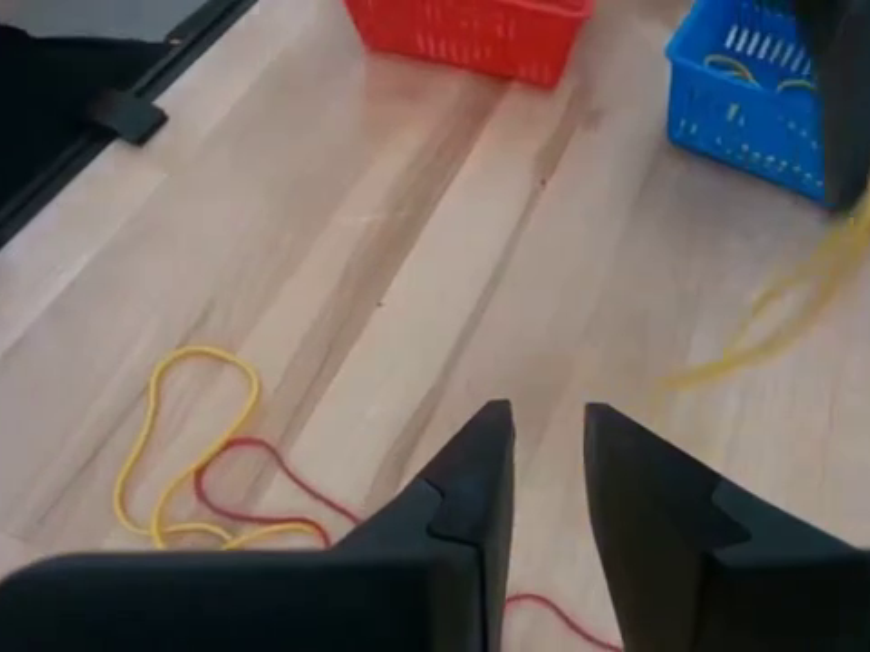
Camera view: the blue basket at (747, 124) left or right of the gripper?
right
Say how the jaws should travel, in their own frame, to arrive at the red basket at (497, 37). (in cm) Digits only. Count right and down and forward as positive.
[-1.0, -9.3, 26.4]
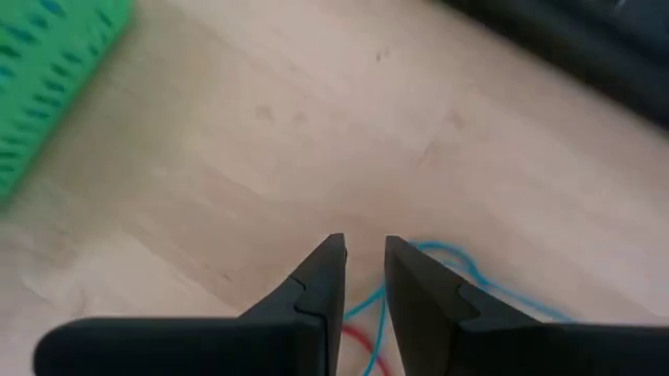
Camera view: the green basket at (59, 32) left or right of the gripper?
left
